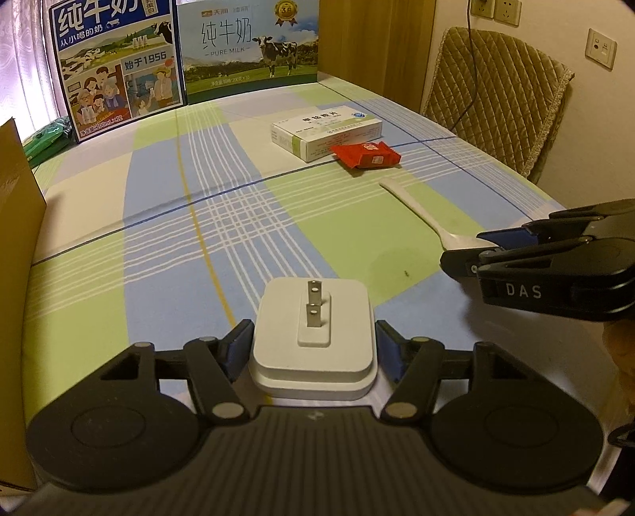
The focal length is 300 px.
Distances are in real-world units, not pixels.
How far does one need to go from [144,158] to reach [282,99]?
0.866 ft

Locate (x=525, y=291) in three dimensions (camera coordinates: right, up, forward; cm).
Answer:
(9.2, -1.7, 10.6)

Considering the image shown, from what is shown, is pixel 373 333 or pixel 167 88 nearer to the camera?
pixel 373 333

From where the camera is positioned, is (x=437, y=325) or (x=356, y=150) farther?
(x=356, y=150)

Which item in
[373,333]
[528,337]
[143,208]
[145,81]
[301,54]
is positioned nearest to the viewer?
[373,333]

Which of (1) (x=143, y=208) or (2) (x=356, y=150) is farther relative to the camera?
(2) (x=356, y=150)

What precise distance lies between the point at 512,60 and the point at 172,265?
0.887 m

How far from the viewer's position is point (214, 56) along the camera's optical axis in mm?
425

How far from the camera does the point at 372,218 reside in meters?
0.248

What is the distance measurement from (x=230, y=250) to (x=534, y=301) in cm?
19.9

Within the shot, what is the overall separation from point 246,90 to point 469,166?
16.72 inches

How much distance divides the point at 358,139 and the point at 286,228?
17.5 centimetres

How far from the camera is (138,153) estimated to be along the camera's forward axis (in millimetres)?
336

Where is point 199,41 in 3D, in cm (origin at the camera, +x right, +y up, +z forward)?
(-20.4, 37.2, 39.0)

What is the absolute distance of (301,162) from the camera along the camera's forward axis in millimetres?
311

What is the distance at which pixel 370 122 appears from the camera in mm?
338

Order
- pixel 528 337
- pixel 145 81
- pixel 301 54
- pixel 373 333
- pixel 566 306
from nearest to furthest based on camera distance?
1. pixel 566 306
2. pixel 373 333
3. pixel 528 337
4. pixel 145 81
5. pixel 301 54

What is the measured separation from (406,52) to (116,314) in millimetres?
1009

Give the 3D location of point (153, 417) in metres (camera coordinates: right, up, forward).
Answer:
(-0.036, -0.037, 0.051)

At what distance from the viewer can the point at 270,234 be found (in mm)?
231

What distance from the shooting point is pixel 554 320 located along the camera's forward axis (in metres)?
0.172

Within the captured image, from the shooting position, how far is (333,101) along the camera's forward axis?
46.8 centimetres

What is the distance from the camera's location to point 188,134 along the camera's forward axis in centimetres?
37.0
